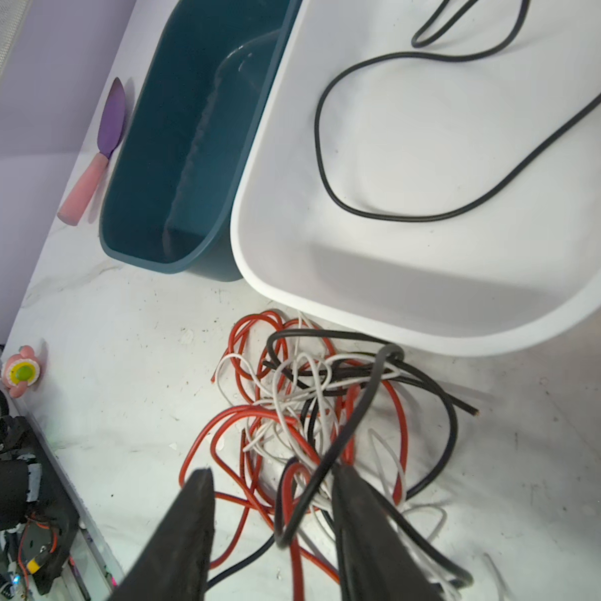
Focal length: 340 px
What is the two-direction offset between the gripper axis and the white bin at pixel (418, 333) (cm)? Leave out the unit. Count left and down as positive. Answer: (-5.4, -2.2)
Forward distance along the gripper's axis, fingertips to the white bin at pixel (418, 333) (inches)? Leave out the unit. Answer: 1.5
